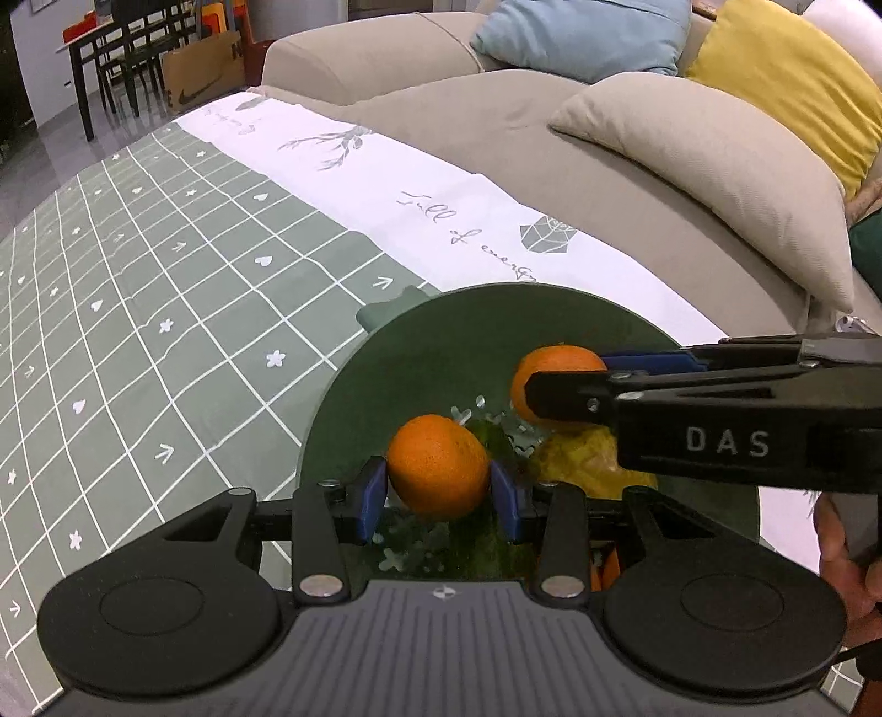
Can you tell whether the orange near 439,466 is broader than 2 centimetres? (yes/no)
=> yes
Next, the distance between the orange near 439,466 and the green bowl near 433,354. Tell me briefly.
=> Roughly 7.2 centimetres in a straight line.
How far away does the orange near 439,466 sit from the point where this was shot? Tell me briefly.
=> 13.9 centimetres.
